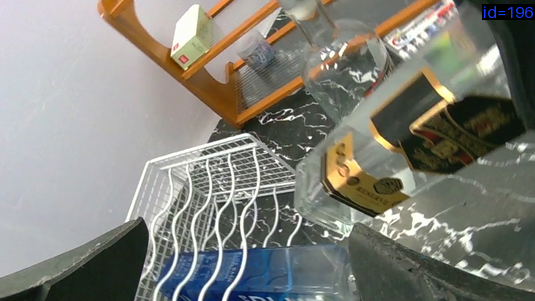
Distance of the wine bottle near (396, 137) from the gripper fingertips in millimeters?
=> 120 mm
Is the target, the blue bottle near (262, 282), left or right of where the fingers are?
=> right
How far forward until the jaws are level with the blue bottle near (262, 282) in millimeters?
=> 77 mm
